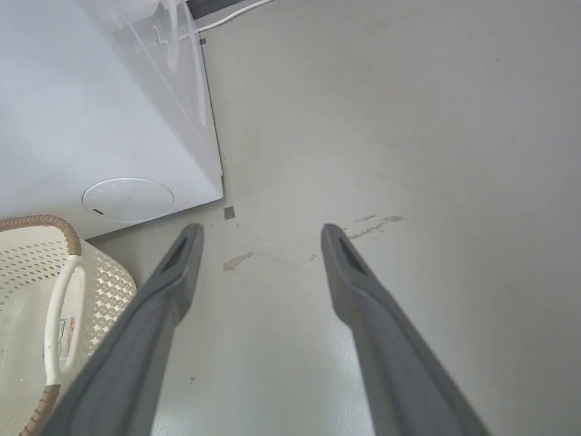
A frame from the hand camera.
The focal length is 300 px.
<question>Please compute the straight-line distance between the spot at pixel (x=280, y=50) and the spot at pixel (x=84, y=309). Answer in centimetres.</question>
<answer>55.7</answer>
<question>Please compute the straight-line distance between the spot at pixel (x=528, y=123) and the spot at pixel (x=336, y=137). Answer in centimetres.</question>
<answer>26.1</answer>
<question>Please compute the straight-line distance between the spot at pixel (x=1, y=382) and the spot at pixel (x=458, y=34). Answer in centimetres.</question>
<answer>91.1</answer>
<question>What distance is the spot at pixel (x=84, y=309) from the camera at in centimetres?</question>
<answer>26.6</answer>
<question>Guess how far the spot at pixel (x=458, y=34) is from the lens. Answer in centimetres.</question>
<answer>52.6</answer>
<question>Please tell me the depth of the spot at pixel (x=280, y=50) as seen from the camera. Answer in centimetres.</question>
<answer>58.3</answer>
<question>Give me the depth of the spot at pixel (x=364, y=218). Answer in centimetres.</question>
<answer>41.9</answer>
